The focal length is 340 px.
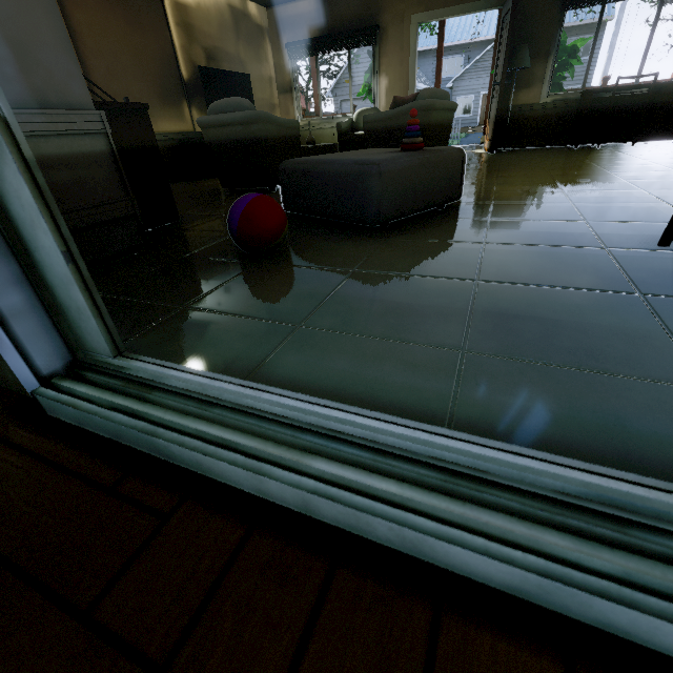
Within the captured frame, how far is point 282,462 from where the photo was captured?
1.89ft

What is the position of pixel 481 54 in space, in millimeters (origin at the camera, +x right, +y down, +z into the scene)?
(10709, -20911, 24922)

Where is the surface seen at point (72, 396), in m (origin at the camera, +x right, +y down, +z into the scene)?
(-0.63, 0.14, 0.80)

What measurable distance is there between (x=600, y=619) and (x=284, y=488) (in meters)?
0.42

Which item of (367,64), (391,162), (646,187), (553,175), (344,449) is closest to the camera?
(344,449)

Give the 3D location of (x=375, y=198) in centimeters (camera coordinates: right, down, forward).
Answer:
(22, -76, 185)

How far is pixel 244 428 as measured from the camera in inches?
25.8

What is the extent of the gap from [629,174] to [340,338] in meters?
3.71

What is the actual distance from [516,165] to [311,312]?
4.35m

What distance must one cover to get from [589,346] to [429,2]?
7.88 meters

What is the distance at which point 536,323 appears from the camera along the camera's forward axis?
0.99 metres

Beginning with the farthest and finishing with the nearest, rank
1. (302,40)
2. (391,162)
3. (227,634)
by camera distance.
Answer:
(302,40) > (391,162) > (227,634)

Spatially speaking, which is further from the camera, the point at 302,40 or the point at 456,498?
the point at 302,40

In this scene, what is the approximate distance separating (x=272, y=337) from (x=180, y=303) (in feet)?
1.67

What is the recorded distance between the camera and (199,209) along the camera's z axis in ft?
10.2

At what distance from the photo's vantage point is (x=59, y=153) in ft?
5.17

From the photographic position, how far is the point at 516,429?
663mm

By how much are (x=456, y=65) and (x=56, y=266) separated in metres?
37.3

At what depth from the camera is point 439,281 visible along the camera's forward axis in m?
1.31

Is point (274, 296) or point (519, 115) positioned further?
point (519, 115)

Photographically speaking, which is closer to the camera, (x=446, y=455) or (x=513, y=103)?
(x=446, y=455)

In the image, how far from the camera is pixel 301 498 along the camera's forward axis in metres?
0.52

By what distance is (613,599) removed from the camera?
370 mm
